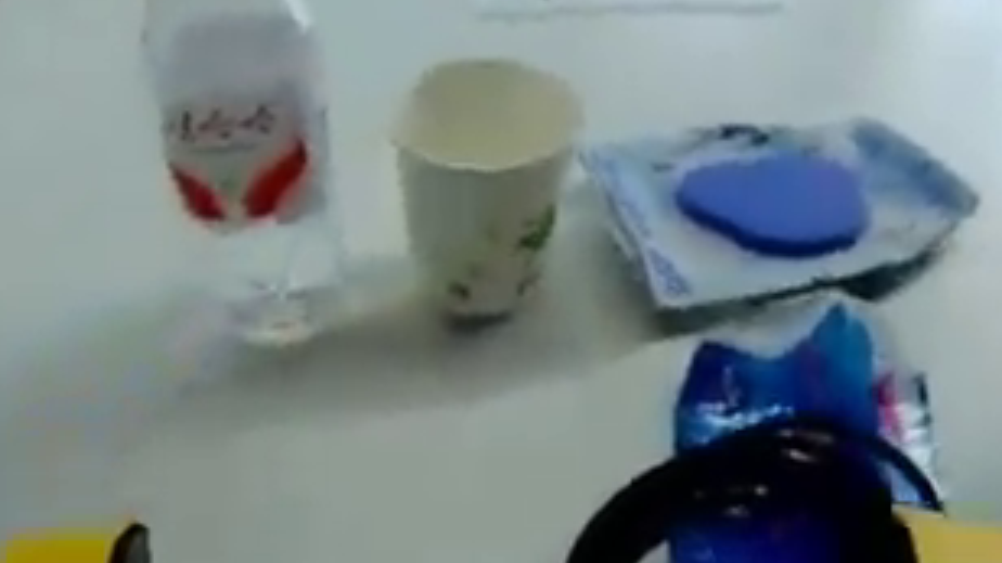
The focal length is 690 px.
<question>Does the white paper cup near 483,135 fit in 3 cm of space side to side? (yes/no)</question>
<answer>no</answer>
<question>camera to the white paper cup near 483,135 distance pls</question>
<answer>25.6 cm</answer>
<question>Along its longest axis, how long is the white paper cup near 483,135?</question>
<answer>9.6 cm</answer>
